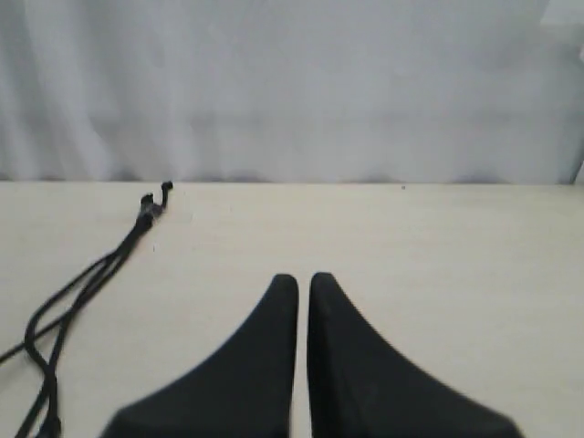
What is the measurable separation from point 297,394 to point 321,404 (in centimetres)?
32.0

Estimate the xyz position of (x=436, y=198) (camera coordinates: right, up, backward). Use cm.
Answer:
(22.2, 0.4, -68.8)

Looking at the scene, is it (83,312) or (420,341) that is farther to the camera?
(83,312)

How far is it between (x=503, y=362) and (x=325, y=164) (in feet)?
1.310

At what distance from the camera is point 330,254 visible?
0.562 meters

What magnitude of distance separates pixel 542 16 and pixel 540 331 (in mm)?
410

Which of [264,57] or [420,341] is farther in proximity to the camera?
[264,57]

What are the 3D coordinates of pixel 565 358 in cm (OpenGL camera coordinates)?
(25.0, -14.3, -41.4)

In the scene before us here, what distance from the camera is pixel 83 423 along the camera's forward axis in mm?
360

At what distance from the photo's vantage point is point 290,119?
687 mm

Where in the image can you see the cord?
[83, 287]

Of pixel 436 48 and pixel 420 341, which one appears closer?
pixel 420 341

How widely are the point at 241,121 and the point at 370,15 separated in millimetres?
238

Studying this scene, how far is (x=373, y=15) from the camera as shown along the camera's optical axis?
1.985 ft

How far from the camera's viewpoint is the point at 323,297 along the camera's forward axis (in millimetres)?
101

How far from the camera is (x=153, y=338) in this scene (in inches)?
17.35

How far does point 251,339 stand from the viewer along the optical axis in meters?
0.082

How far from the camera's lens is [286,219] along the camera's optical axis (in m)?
0.636
